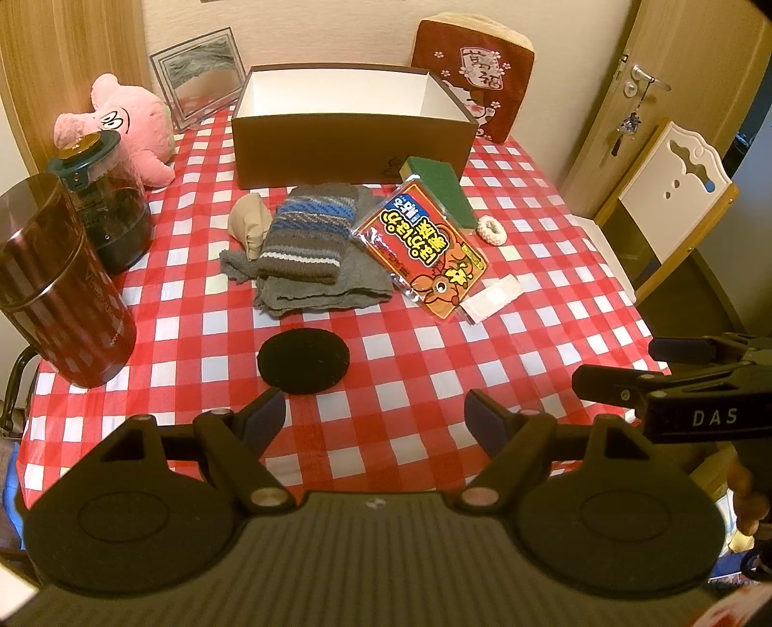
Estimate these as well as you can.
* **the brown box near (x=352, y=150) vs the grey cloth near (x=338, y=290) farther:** brown box
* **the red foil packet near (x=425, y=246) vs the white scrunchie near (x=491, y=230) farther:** white scrunchie
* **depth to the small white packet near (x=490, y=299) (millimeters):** 396
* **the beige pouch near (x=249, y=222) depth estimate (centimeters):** 39
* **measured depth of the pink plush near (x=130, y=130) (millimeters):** 383
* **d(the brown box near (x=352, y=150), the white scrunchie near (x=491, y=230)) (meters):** 0.22
